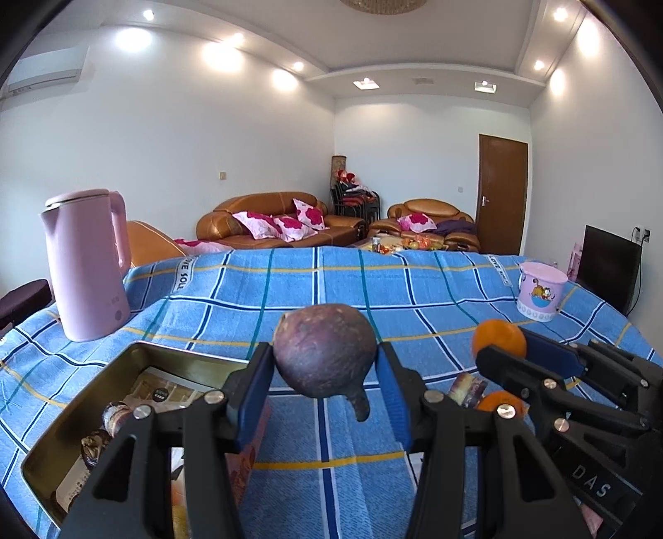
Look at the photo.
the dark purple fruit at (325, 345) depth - 0.10 m
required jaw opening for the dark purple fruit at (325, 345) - 0.04 m
